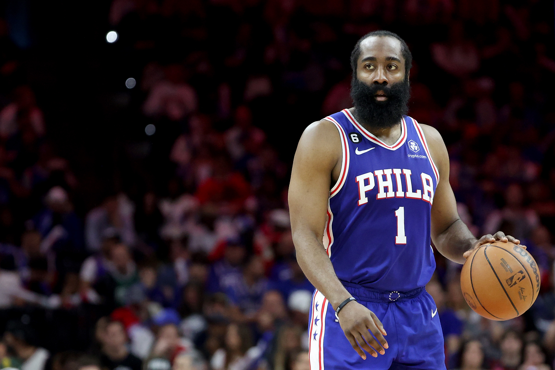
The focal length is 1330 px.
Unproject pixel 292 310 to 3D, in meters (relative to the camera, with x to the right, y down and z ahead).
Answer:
(0.15, 1.30, 13.80)

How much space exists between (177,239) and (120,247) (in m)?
1.44

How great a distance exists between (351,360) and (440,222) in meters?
1.36

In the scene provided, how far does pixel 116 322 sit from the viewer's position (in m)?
12.7

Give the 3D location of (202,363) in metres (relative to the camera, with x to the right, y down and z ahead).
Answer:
(-0.68, 1.61, 12.03)

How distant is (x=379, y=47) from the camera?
233 inches

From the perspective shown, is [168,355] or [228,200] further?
[228,200]

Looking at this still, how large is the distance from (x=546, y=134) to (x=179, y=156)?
5.36 meters

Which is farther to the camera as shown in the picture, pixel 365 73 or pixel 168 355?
pixel 168 355

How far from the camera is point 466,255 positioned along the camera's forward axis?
591 centimetres

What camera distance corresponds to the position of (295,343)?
12164mm

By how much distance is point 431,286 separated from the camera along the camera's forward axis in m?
13.8

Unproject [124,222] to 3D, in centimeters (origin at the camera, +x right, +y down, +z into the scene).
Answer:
(-204, 50, 1769)

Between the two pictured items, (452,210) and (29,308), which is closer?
(452,210)

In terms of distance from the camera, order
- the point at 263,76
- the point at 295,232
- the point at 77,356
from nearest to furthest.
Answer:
the point at 295,232 → the point at 77,356 → the point at 263,76

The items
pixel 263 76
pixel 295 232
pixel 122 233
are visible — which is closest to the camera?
pixel 295 232

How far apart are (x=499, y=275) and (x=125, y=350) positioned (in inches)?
285

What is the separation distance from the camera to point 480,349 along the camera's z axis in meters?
12.3

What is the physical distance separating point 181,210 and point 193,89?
3713 millimetres

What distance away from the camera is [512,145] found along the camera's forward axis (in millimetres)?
18953

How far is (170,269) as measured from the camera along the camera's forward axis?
1534 cm

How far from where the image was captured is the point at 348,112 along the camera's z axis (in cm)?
621

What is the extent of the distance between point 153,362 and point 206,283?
350 cm
